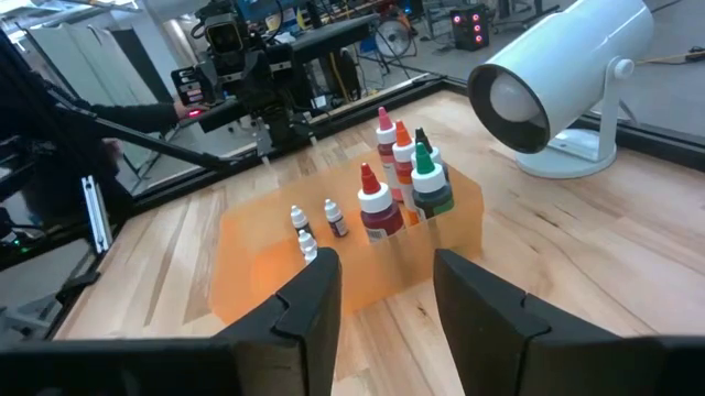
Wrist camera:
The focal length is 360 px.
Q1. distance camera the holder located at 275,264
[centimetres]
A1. 42.9 cm.

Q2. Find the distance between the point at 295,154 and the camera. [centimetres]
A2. 73.0 cm.

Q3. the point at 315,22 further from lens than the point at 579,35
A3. Yes.

